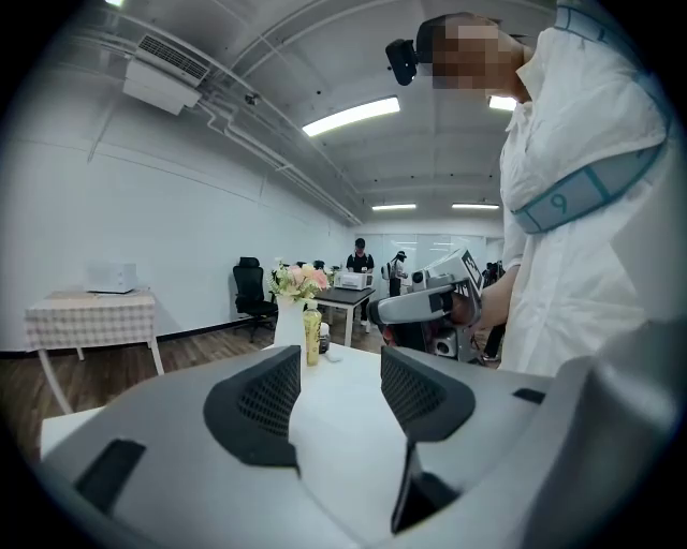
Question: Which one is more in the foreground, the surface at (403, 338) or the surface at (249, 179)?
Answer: surface at (403, 338)

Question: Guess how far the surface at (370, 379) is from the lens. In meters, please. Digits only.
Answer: 0.44

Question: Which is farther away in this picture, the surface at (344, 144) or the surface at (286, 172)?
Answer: surface at (344, 144)

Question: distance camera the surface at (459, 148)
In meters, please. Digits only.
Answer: 2.53

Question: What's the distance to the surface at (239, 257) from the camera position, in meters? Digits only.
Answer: 2.33

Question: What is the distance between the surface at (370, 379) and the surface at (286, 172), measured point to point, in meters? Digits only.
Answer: 3.21

